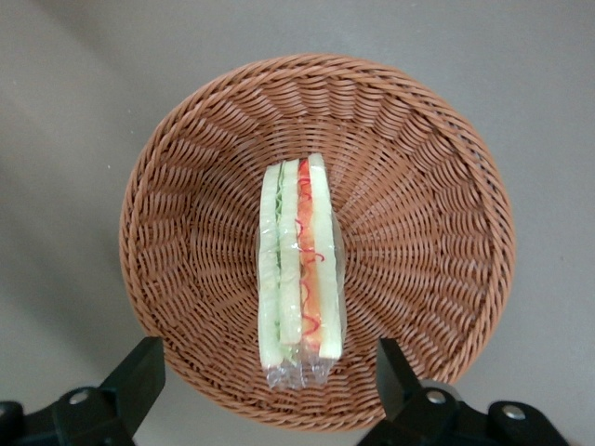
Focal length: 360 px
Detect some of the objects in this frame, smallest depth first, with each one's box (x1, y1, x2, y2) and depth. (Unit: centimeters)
wrapped sandwich: [258, 153, 346, 388]; 20.9 cm
brown wicker basket: [120, 54, 514, 431]; 29.3 cm

